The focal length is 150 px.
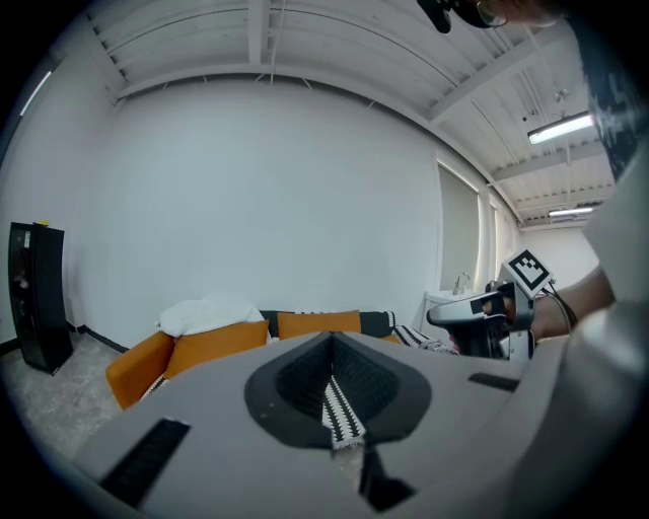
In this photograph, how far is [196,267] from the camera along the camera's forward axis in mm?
815

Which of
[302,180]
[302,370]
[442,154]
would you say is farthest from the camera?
[442,154]

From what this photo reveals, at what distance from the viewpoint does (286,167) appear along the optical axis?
0.99 meters

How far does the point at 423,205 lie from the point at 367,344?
1.67 metres

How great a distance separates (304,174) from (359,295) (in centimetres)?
98.4

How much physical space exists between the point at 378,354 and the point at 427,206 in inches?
67.85

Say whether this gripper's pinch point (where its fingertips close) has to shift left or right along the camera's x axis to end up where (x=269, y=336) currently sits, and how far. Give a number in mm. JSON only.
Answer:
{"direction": "left", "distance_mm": 347}

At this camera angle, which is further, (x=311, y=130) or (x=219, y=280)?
(x=311, y=130)

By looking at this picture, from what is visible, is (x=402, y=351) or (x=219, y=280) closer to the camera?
(x=402, y=351)

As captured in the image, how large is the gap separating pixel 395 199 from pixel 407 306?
0.97 m

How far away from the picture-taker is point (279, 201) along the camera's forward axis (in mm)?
977

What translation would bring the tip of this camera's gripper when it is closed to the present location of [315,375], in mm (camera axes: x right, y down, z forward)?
(-14, 21, -27)

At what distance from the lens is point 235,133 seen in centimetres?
87.5

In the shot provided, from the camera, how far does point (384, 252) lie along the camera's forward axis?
1195 millimetres

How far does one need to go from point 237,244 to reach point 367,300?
1.01 metres

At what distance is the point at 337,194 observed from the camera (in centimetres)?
109.1

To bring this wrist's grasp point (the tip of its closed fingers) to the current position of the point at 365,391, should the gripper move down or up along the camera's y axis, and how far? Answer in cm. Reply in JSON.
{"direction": "down", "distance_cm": 2.1}

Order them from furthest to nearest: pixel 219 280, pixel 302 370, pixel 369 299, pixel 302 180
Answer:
pixel 369 299
pixel 302 180
pixel 219 280
pixel 302 370

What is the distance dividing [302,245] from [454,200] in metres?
2.16

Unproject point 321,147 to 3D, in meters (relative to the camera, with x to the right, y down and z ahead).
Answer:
(-0.033, -0.881, 1.061)

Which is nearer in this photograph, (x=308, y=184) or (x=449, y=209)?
(x=308, y=184)

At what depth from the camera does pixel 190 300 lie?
0.75 meters

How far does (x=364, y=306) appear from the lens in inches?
44.82

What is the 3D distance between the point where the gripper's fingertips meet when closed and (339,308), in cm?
102.7

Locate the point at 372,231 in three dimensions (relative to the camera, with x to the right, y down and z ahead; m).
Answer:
(0.366, -0.209, 1.167)

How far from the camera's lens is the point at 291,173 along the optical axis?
3.276 feet

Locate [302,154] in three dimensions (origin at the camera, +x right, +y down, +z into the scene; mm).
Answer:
(-177, -784, 1021)
